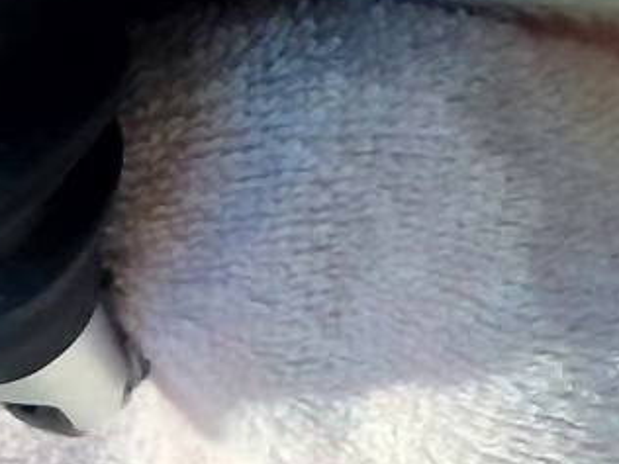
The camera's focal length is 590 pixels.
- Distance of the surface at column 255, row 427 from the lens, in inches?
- 3.5 inches or so.
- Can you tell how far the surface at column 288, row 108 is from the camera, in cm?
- Somewhere near 7.0 centimeters.
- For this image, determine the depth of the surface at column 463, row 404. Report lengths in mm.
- 86 millimeters, roughly.
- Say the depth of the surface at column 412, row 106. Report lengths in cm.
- I'd estimate 7.4 centimeters.
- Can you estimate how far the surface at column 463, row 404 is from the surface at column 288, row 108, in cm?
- I'd say 4.6 centimeters.
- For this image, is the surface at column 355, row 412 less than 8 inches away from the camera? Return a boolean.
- True
